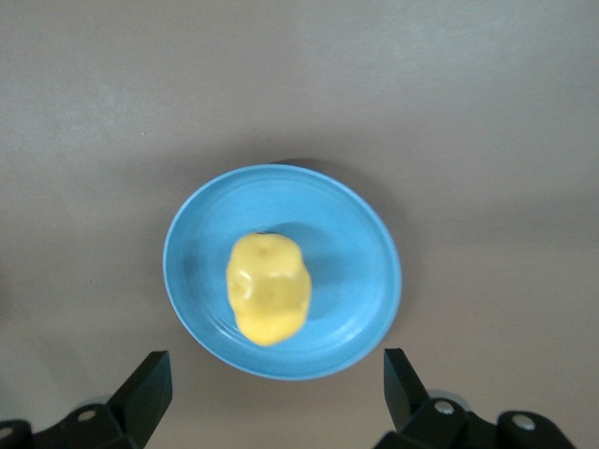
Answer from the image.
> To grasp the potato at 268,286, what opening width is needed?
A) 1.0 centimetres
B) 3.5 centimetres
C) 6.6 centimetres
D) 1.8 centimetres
C
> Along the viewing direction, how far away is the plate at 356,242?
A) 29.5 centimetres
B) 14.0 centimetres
A
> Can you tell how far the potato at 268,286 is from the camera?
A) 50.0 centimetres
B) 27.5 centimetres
B
